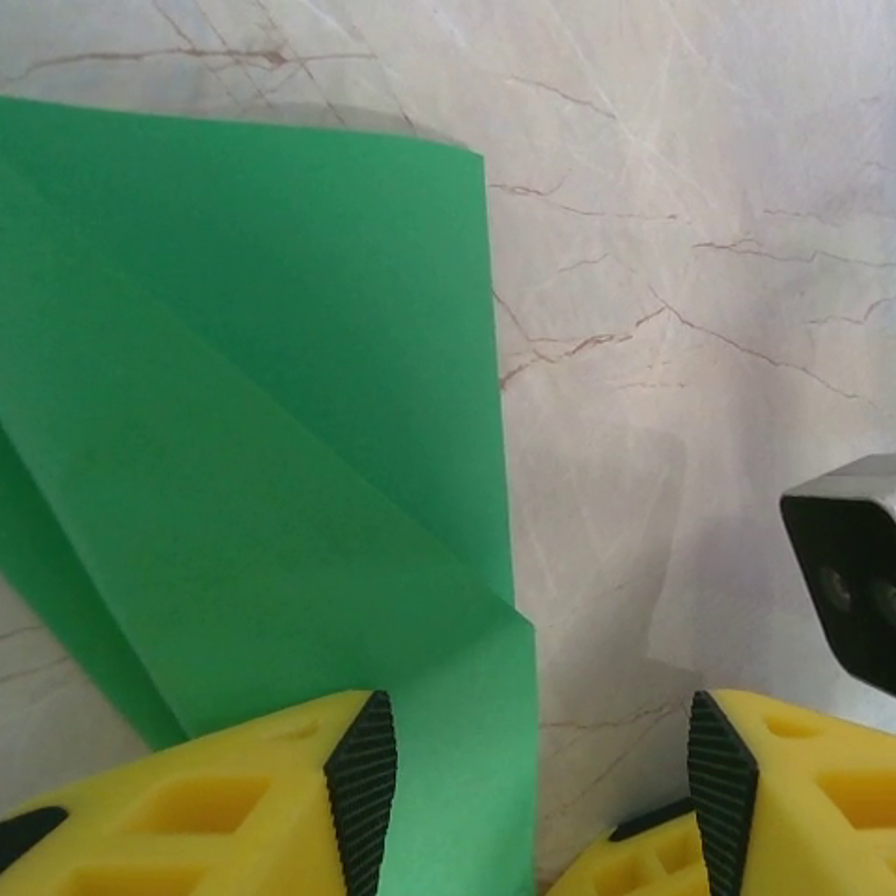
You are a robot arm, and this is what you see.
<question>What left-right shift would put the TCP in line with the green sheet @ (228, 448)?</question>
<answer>Roughly 3.7 centimeters left for the green sheet.</answer>
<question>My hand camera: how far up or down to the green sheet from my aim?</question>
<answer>Jog 3.5 centimeters up.</answer>
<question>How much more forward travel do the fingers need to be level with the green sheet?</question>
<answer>Something like 1.0 centimeters.</answer>
